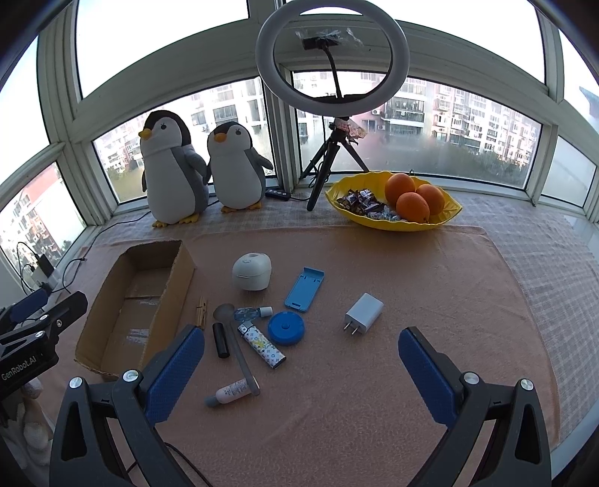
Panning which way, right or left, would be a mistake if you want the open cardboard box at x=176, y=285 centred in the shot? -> right
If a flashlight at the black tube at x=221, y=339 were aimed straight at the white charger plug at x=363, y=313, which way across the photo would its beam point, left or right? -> right
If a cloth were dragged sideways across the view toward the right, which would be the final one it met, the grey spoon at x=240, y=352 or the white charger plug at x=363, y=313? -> the white charger plug
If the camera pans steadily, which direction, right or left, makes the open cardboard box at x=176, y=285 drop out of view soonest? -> right
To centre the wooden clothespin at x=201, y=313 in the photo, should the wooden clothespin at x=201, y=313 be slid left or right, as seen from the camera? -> right
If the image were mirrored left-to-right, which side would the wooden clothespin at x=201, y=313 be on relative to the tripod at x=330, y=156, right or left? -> right
